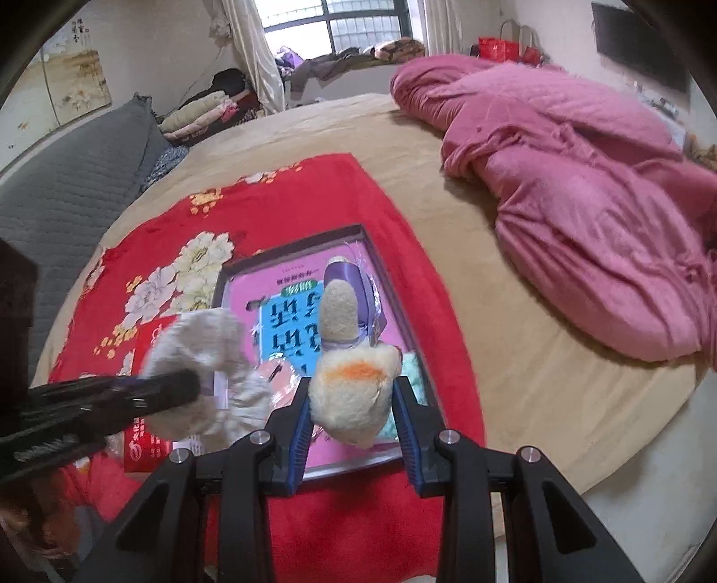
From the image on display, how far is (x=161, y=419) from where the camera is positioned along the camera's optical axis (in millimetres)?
118

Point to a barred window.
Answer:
[340,22]

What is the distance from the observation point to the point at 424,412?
0.094 meters

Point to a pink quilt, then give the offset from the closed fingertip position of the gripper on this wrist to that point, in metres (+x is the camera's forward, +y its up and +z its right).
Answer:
[582, 215], offset (0.095, 0.151, 0.264)

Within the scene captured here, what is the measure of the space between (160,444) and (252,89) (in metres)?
2.695

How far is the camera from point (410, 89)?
26.13 inches

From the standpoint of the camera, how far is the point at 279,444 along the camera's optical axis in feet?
0.250

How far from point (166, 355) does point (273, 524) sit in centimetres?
18.5

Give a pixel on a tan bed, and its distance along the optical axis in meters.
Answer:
(515, 340), 0.268 meters

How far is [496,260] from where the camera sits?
0.341 m

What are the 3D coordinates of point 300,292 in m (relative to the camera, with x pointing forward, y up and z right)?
(0.354, 0.027, -0.073)

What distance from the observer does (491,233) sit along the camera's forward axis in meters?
0.378

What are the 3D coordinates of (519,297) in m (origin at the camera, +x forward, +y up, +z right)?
(0.299, 0.020, 0.203)

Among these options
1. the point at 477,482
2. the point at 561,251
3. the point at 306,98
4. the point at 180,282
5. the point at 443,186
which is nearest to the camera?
the point at 477,482

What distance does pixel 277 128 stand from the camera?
1.044 m

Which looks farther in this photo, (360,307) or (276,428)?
(360,307)

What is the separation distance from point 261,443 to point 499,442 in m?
0.229

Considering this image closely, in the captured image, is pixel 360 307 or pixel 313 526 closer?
pixel 360 307

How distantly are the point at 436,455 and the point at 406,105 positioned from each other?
101.8 centimetres

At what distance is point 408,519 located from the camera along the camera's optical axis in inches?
7.08
